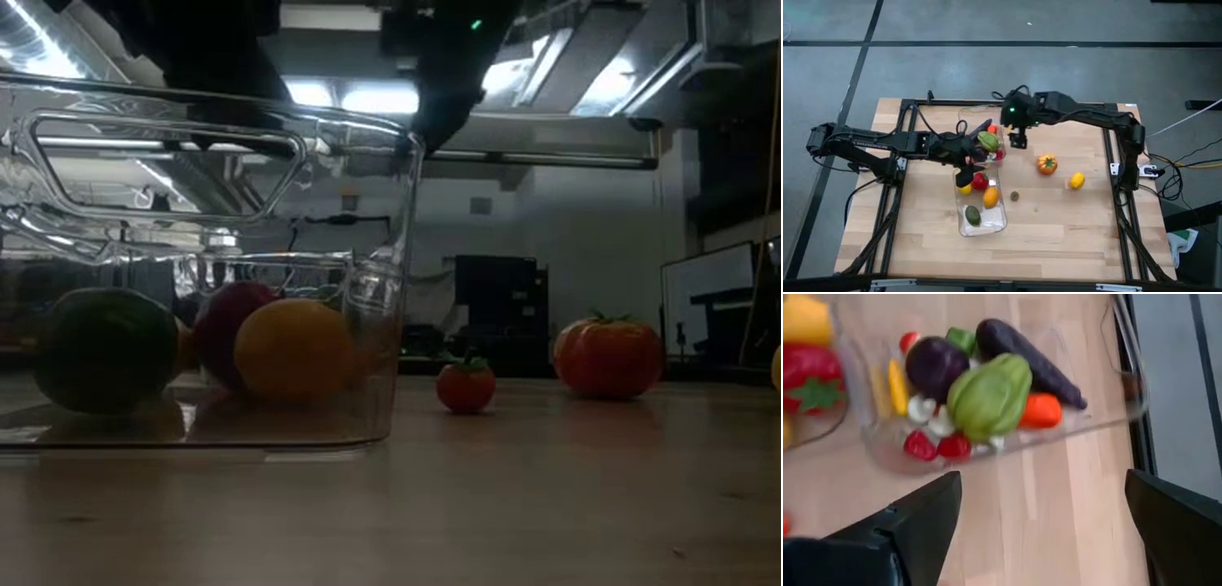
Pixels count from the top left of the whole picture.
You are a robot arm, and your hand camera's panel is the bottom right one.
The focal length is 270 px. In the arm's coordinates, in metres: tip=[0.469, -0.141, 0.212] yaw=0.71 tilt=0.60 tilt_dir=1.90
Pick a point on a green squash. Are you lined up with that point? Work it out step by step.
Green squash: pixel (990, 397)
Spot straight below the gripper: (978, 491)
Gap right in the picture ≈ -0.004 m
Gap up in the picture ≈ 0.081 m
Picture right, in the arm's axes = (cos(yaw), sin(yaw)) = (cos(0.71), sin(0.71)) = (0.758, 0.652)
Picture up, in the arm's axes = (-sin(yaw), cos(yaw)) = (-0.652, 0.758)
Move = gap right × picture right + gap up × picture up = -0.004 × (0.758, 0.652) + 0.081 × (-0.652, 0.758) = (-0.056, 0.059) m
Goal = tip + move = (0.469, -0.141) + (-0.056, 0.059) = (0.413, -0.082) m
Length of the move = √((-0.056)² + 0.059²) = 0.081 m
Lined up (within 0.02 m)? 0.081 ≥ 0.02, so no
